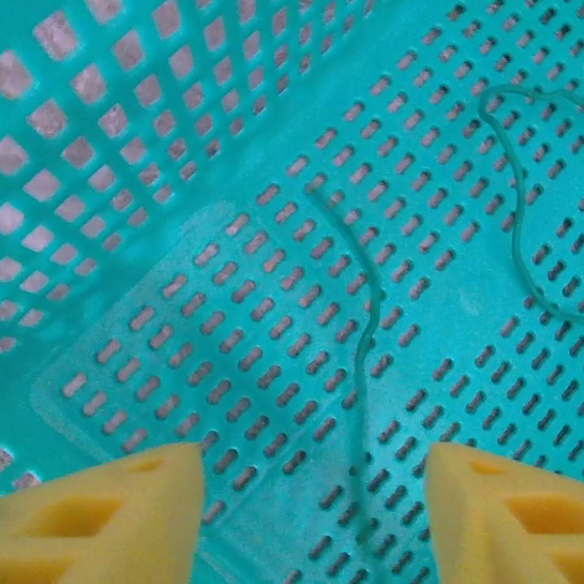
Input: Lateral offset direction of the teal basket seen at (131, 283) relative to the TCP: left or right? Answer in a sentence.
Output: To reach the teal basket seen at (131, 283), the hand has to go left.
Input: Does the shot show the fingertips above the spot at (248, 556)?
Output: Yes.
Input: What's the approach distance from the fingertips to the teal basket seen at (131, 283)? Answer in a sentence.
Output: In the gripper's forward direction, the gap from the tips to the teal basket seen at (131, 283) measures 7.6 centimetres.
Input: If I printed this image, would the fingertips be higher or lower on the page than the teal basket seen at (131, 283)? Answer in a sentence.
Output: In the image, the fingertips appear lower than the teal basket seen at (131, 283).
